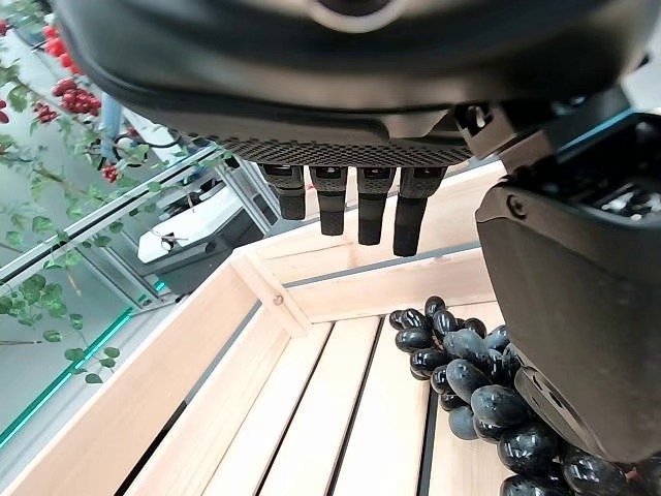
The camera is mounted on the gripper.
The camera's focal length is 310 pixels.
Prompt: From the camera, how far is pixel [53, 255]?
Response: about 63.7 cm

Prompt: How much extra distance from the camera does pixel [188, 399] have compared with pixel [386, 148]?
Response: about 22.4 cm

Prompt: Find the depth of pixel [533, 427].
Response: about 15.2 cm

Prompt: Would you say pixel [269, 249] sits under 21 cm away from the camera?
Response: no

Prompt: How far does pixel [189, 124] lie from the point of view of this shot?
Response: about 6.2 cm

Prompt: what depth is pixel [342, 169] at
Response: about 12.8 cm

